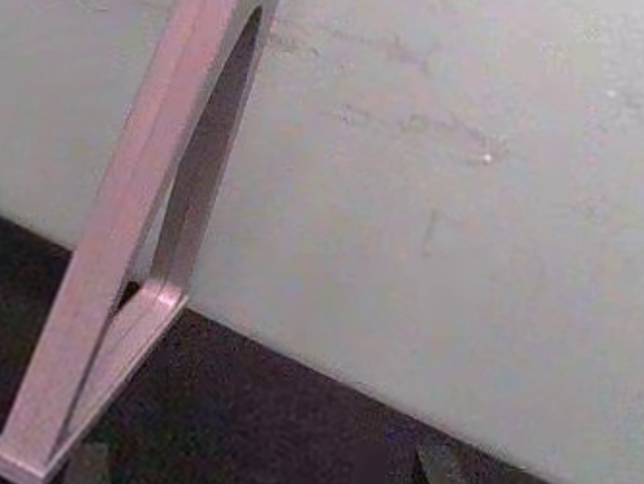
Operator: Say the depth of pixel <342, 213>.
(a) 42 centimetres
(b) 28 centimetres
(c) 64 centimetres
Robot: a
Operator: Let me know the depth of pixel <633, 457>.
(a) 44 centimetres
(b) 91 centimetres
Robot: a
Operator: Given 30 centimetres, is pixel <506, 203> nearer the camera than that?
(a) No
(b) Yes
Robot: a
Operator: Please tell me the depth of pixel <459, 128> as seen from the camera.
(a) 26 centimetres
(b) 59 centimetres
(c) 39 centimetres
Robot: c
